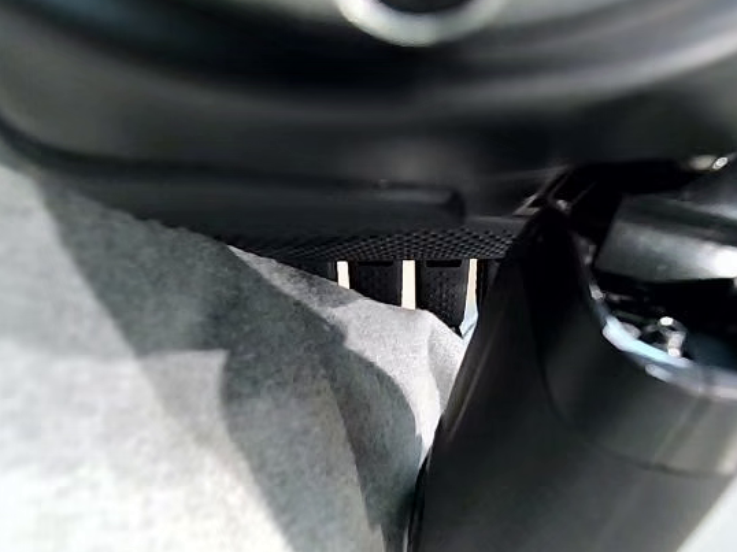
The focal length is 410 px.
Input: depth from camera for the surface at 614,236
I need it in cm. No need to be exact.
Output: about 7 cm
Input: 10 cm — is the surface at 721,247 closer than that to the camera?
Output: yes
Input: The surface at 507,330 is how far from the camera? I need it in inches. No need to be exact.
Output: about 3 in
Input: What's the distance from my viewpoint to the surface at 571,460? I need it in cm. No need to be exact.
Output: about 6 cm
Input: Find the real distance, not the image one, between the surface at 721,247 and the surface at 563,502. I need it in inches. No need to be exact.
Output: about 2 in
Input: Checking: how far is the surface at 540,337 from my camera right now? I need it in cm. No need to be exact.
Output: about 6 cm
